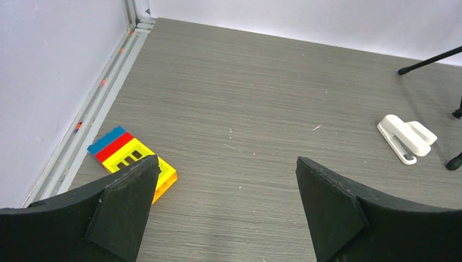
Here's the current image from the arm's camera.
Query: How much approach distance remains between the fingertips and the yellow block (centimeters)?
Result: 13.8
Query: What's the sideways correction so the jaws line up with the yellow block (centimeters)? Count right as positive.
Result: -15.3
